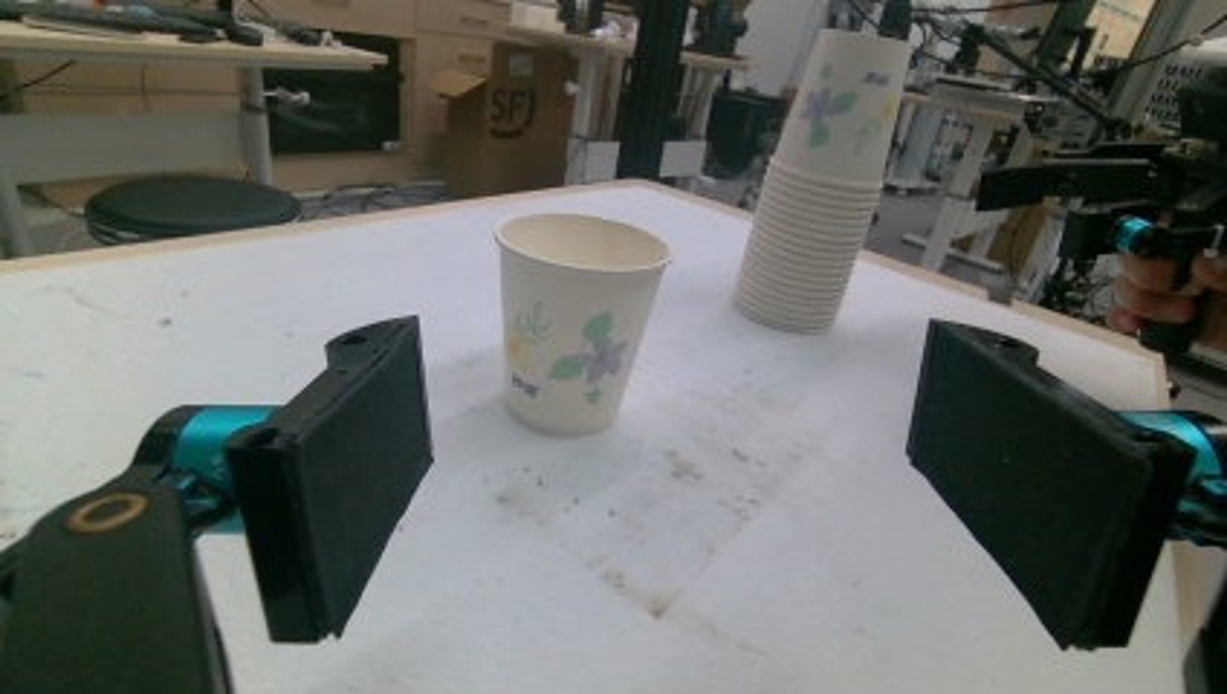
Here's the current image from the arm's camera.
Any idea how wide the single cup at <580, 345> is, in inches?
roughly 2.3 in

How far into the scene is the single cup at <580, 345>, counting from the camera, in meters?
roughly 0.248 m

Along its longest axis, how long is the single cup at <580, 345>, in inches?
roughly 3.9 in

